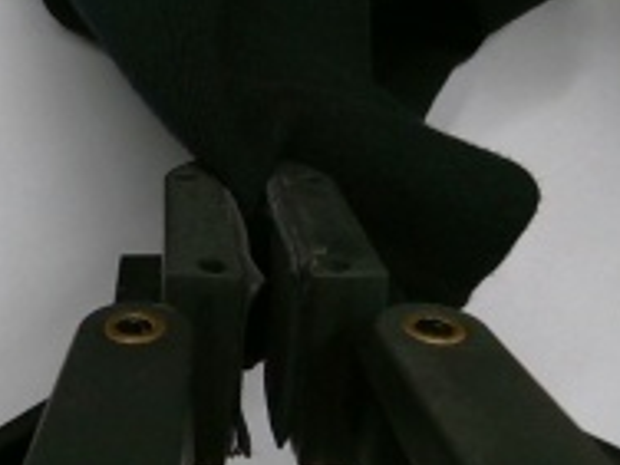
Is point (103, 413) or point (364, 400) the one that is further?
point (364, 400)

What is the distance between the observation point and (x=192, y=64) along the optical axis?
138mm

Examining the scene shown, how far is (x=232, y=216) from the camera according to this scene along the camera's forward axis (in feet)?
0.34

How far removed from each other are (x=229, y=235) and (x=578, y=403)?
0.15 metres

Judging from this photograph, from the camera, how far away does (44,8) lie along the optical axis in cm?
24.1

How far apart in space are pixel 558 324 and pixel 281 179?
0.14m

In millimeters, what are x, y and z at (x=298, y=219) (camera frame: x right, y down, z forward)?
(-2, -2, 97)

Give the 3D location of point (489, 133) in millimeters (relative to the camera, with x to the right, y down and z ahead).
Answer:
(62, -35, 267)

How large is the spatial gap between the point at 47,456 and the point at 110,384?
0.44 inches

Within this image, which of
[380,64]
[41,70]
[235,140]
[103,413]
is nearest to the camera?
[103,413]

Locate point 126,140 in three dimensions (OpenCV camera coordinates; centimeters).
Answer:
(-5.8, -2.9, 22.0)

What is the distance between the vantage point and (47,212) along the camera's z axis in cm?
19.8

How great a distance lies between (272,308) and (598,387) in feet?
0.51

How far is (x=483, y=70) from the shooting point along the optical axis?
0.28 metres

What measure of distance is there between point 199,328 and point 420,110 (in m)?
0.19

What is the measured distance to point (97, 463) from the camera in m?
0.06

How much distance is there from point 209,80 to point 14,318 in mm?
89

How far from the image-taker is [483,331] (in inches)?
3.18

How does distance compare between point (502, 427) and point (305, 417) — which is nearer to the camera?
point (502, 427)

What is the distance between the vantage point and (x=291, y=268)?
8.8 centimetres

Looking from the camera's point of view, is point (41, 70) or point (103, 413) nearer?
point (103, 413)

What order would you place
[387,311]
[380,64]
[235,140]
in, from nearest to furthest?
[387,311]
[235,140]
[380,64]

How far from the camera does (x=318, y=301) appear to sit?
0.08 metres
